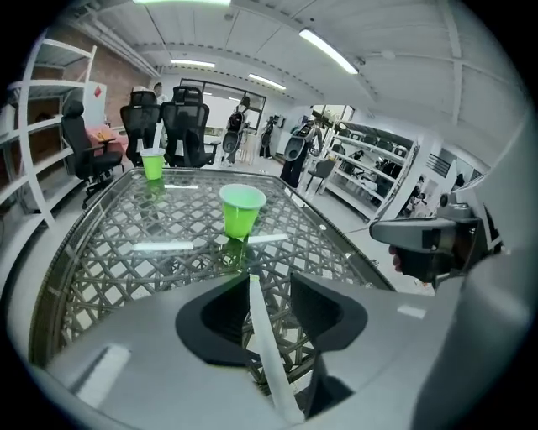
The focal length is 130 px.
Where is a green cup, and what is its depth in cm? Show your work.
Location: (244, 201)
Opposite edges: (242, 185), (242, 237)
Span in the image = 237 - 185 = 52 px
Real span ~ 9.2 cm
Distance = focal length * real span / span in the image = 130 * 9.2 / 52 = 23.0 cm
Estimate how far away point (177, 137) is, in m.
0.981
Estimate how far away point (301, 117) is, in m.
4.706
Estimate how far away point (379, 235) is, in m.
0.127
